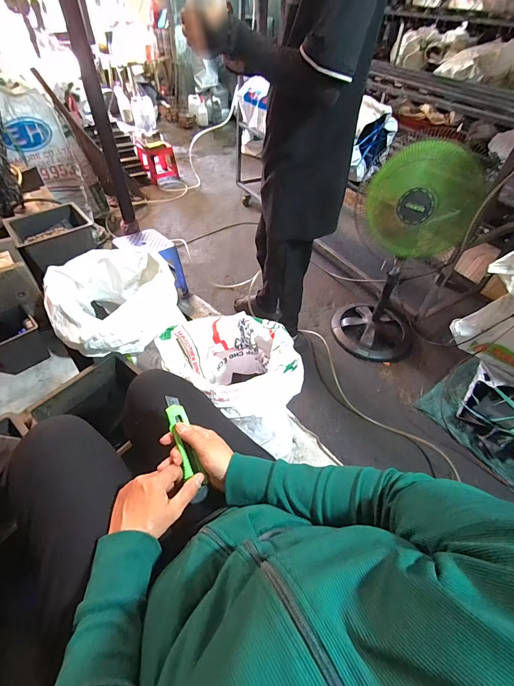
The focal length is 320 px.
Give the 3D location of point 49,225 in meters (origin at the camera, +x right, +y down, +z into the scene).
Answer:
(-0.760, -0.431, 1.176)

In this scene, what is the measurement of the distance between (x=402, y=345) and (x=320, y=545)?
1.420 metres

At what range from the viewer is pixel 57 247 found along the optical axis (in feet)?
3.543

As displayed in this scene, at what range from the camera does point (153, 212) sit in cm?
239.7

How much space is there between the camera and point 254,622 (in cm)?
20.9

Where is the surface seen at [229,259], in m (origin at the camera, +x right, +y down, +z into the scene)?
(-0.176, -0.530, 2.022)

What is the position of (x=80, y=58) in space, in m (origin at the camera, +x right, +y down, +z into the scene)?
(-0.637, -1.027, 1.156)

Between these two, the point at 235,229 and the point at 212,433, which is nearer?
the point at 212,433

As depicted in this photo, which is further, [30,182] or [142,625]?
[30,182]

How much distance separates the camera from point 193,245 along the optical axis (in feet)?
6.985

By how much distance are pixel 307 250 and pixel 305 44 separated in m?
0.569

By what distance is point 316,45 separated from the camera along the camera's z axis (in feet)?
1.935

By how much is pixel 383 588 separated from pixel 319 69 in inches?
30.76

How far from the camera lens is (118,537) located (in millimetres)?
405

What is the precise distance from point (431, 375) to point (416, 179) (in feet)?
2.698

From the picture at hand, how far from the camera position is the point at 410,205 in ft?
3.380

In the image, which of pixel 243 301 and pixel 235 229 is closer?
pixel 243 301

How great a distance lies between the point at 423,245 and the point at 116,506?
1.966m

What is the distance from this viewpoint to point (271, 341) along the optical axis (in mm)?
991

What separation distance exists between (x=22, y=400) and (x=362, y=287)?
1655 millimetres

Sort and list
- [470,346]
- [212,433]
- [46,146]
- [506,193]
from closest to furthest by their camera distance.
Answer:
1. [212,433]
2. [470,346]
3. [46,146]
4. [506,193]

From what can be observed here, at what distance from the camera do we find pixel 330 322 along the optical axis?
1684 millimetres

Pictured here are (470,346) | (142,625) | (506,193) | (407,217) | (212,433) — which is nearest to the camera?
(142,625)
